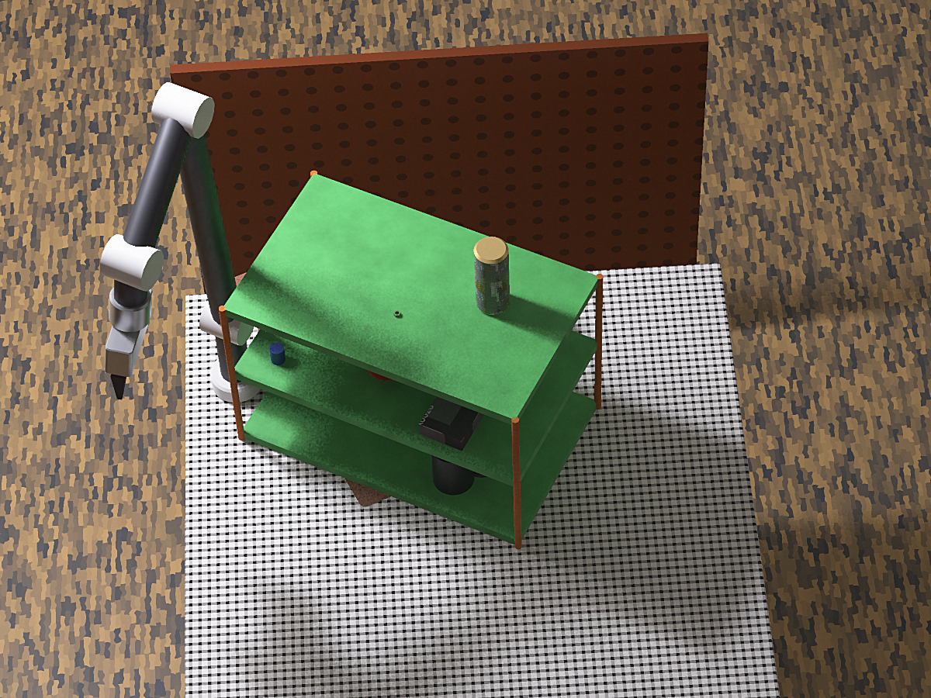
Estimate how far the box seen at [449, 423] lies from the spot at pixel [543, 477] in the physical scene.

about 0.24 m

How much distance separates the camera from the can seen at [492, 275]?

about 4.54 m

What's the camera depth reading for the cap seen at [277, 354]?

about 4.76 m

Tell me the distance from the viewpoint to the box seen at [449, 423].

about 4.67 m

How far away does the spot at pixel [347, 682] sit from the point where this was shot?

about 4.63 m

So how far away from us is the spot at pixel [488, 482] in this picture?

about 4.83 m

